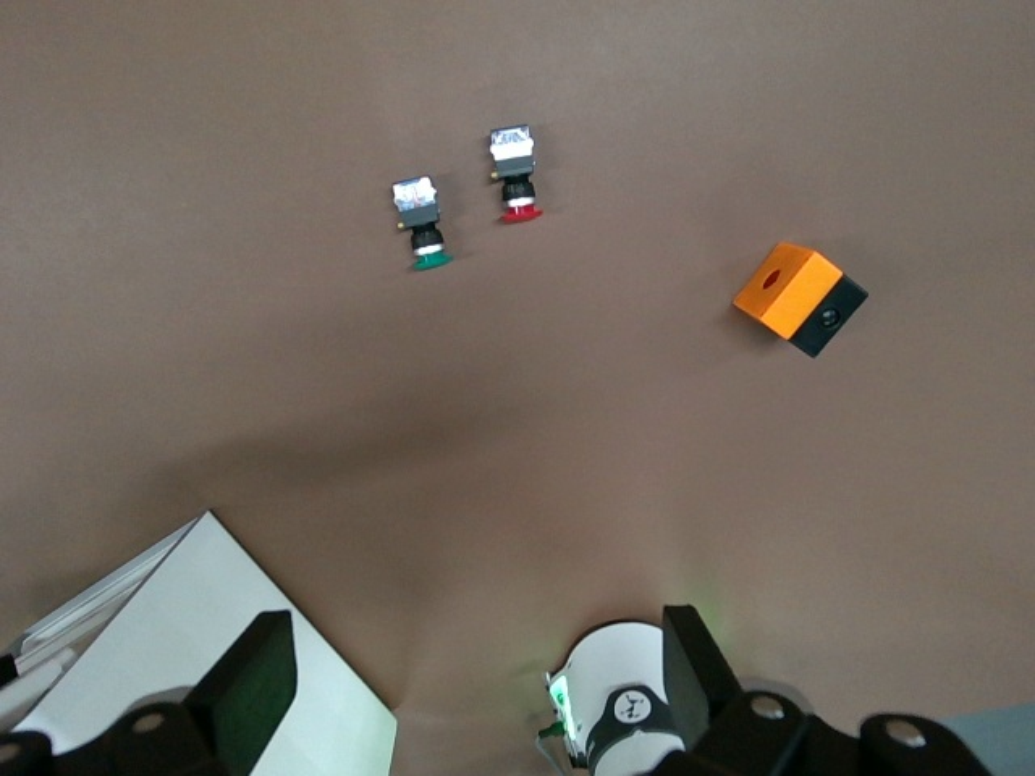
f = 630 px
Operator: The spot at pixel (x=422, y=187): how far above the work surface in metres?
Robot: About 0.026 meters
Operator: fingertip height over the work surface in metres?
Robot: About 0.467 meters
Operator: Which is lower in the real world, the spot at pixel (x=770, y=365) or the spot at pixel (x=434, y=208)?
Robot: The spot at pixel (x=770, y=365)
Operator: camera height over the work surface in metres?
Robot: About 0.600 meters
